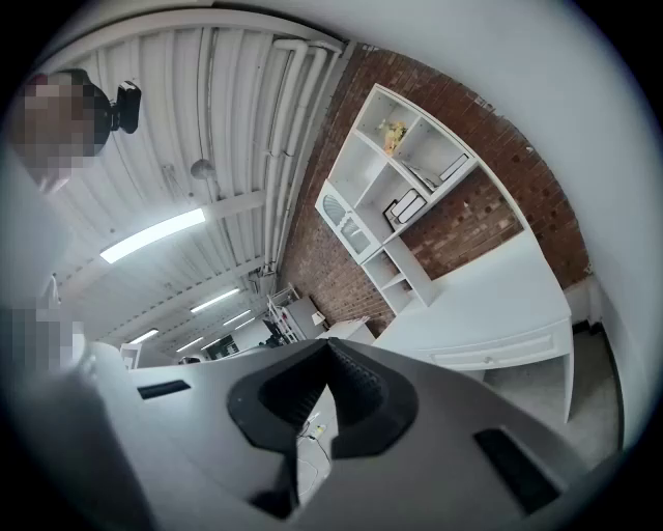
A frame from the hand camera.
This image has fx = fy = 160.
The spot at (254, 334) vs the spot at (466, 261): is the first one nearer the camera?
no

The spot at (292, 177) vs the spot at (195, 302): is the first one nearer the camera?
yes

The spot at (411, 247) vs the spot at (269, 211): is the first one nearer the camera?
yes

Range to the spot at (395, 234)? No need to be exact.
about 3 feet

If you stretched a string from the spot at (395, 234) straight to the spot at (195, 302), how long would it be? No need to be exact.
about 13 feet

